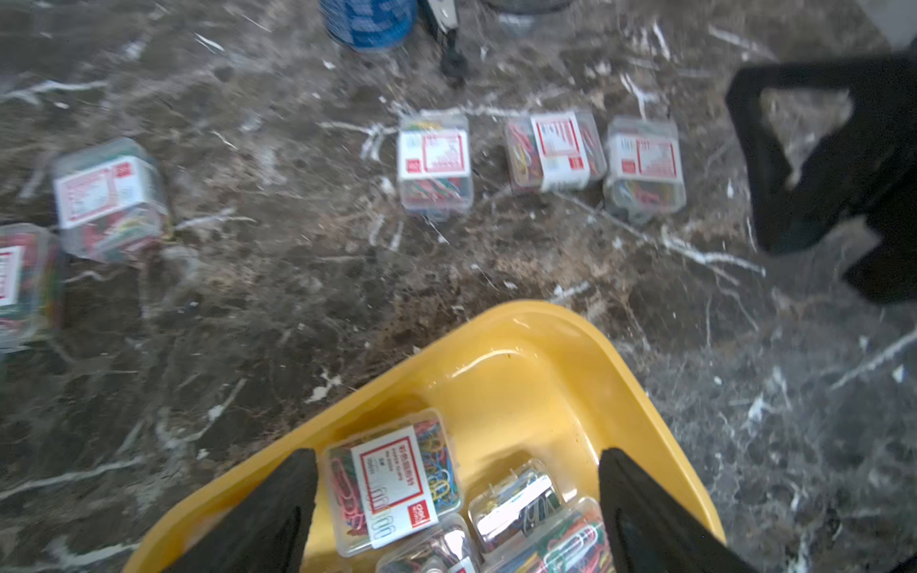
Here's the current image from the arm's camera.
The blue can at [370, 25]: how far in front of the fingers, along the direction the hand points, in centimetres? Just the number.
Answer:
26.0
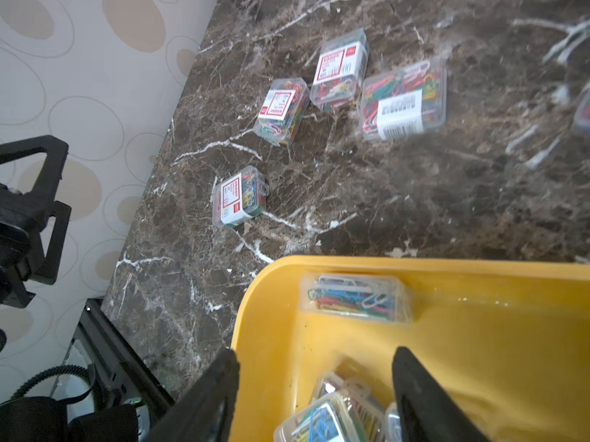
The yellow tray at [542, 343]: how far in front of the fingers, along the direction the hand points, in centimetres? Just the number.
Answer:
3.4
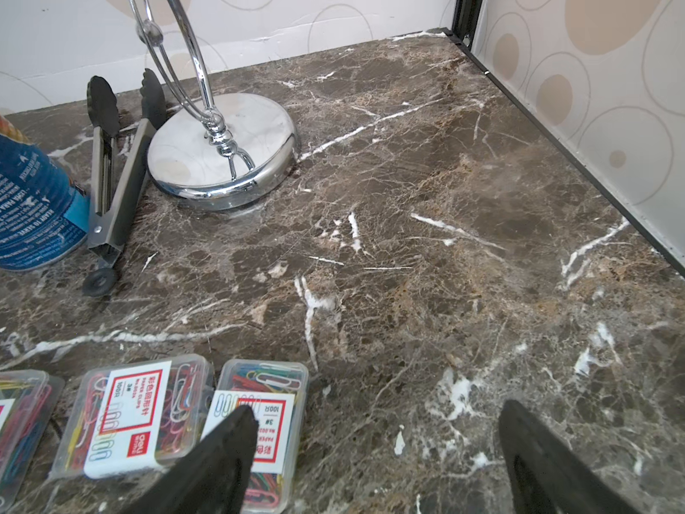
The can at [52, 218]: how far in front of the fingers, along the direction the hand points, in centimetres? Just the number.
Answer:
14.9
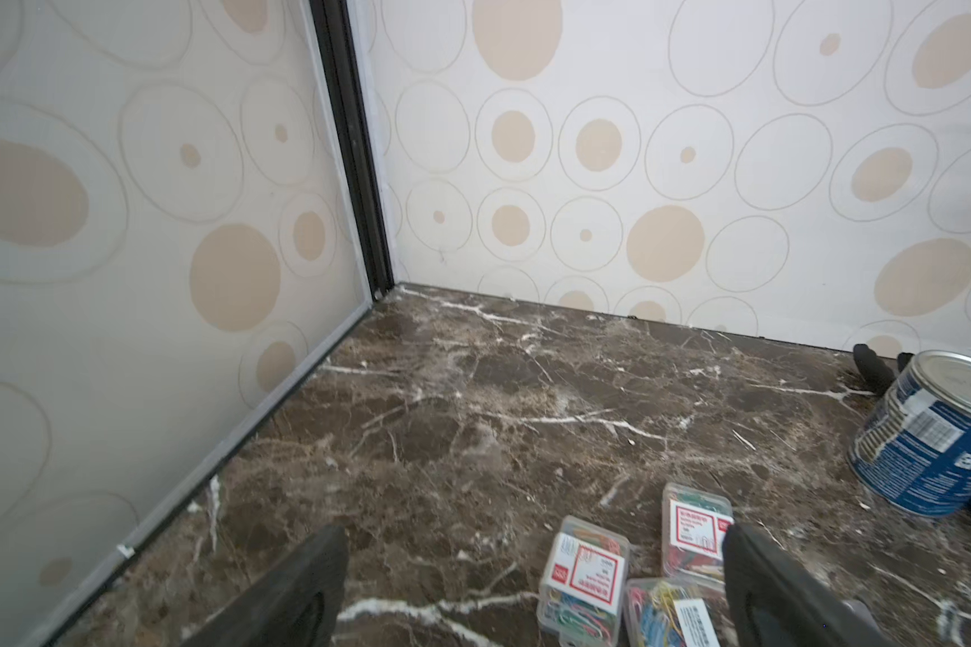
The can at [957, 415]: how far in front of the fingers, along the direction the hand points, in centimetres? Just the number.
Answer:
16.7
